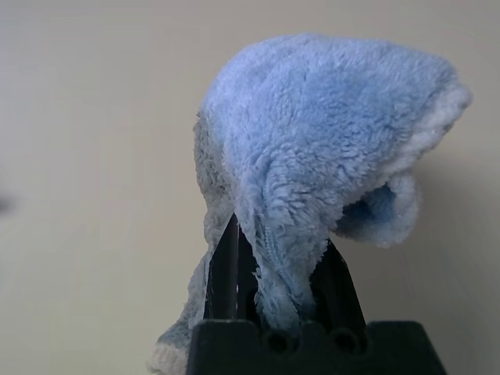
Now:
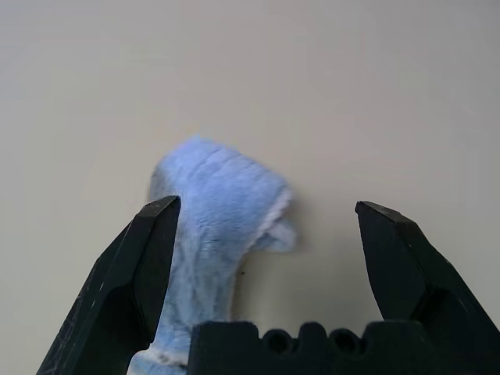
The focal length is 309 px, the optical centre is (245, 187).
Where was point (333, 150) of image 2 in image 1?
out of view
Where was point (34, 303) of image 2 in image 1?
out of view
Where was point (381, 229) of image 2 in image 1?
on the gripper
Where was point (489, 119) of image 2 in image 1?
out of view
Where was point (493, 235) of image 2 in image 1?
out of view
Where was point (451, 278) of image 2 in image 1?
on the gripper
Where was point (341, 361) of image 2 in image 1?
on the gripper
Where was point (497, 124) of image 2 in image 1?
out of view
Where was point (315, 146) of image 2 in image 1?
out of view
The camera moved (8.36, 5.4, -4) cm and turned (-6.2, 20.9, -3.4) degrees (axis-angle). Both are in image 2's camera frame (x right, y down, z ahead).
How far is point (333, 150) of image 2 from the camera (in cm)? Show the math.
Match in image 1: out of view, so can't triangulate
Depth: about 26.8 cm
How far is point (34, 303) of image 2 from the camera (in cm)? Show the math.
Match in image 1: out of view, so can't triangulate
Depth: about 22.0 cm
